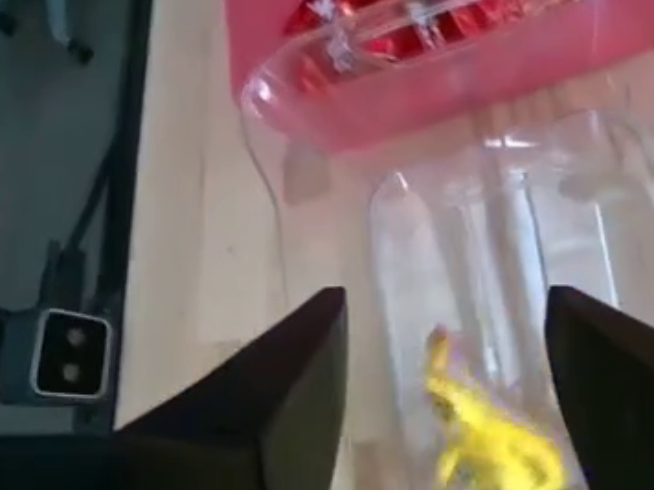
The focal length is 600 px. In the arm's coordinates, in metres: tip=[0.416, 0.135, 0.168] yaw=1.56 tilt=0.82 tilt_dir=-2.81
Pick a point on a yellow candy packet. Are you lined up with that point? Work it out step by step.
Yellow candy packet: at (489, 441)
Going straight down, the gripper lands at: (558, 398)
Offset right in the picture ≈ -0.024 m
Offset up in the picture ≈ -0.018 m
Picture right, in the arm's axes = (cos(yaw), sin(yaw)) = (cos(1.56), sin(1.56)) = (0.011, 1.000)
Picture up, in the arm's axes = (-sin(yaw), cos(yaw)) = (-1.000, 0.011)
Move = offset right × picture right + offset up × picture up = -0.024 × (0.011, 1.000) + (-0.018) × (-1.000, 0.011) = (0.018, -0.024) m
Target = tip + move = (0.416, 0.135) + (0.018, -0.024) = (0.434, 0.111) m
Length of the move = √(0.018² + (-0.024)²) = 0.030 m
Lined up (within 0.02 m)? 0.030 ≥ 0.02, so no
